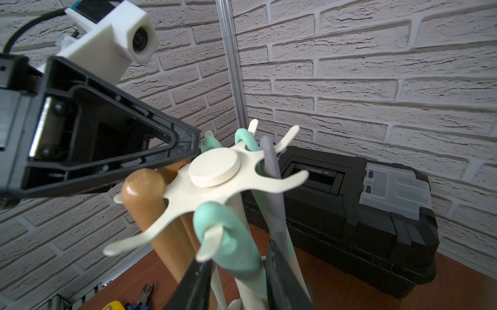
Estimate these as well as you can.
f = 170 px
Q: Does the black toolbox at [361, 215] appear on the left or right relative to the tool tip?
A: right
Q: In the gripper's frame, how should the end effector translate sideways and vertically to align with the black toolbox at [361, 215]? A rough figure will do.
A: right by 21 cm, down by 14 cm
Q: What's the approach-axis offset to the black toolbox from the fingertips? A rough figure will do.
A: 16 cm
